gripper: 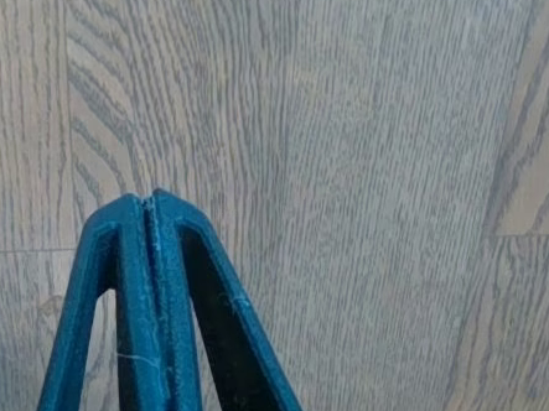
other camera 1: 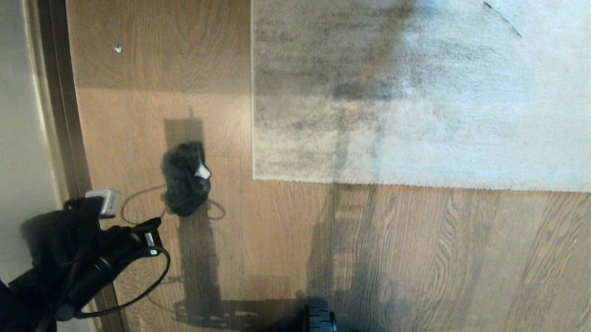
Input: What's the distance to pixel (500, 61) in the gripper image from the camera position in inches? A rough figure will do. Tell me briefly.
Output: Close to 19 inches.
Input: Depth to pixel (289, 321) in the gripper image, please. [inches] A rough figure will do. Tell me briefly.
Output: Maybe 21 inches.
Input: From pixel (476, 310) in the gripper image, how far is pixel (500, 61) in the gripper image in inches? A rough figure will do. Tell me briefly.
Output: Close to 6 inches.
